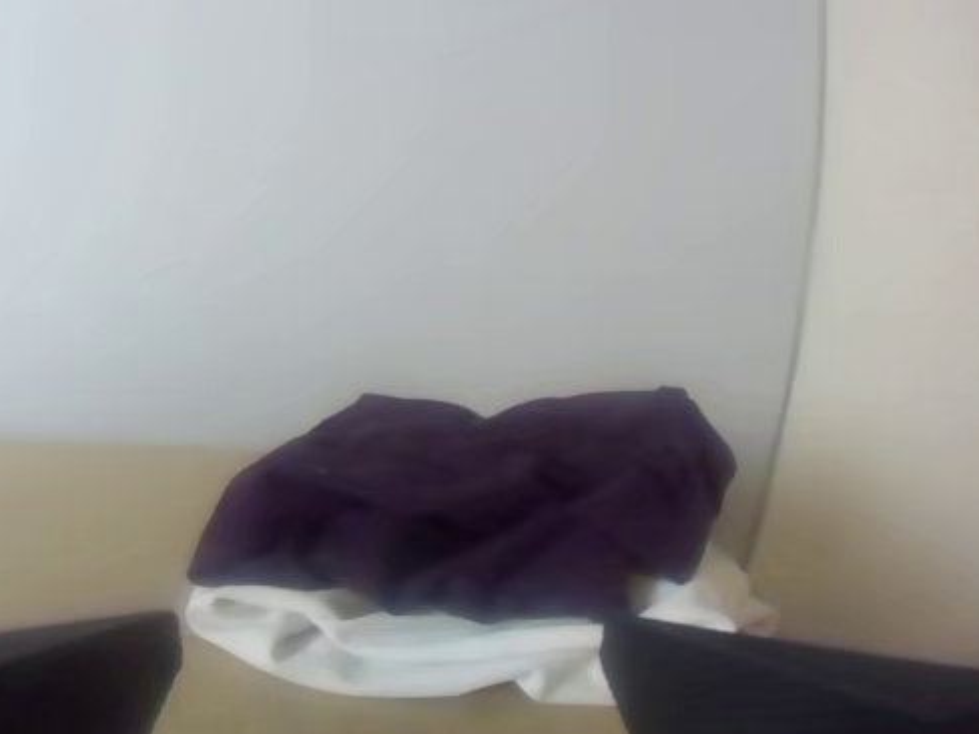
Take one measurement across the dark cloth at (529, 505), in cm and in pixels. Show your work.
Physical size ~ 25.7 cm
Edge pixels: (213, 514), (721, 500)
Apparent size = sqrt((721 - 213)**2 + (514 - 500)**2) = 508 px
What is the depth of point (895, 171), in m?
0.580
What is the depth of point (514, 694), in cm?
29.7
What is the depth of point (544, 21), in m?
0.607
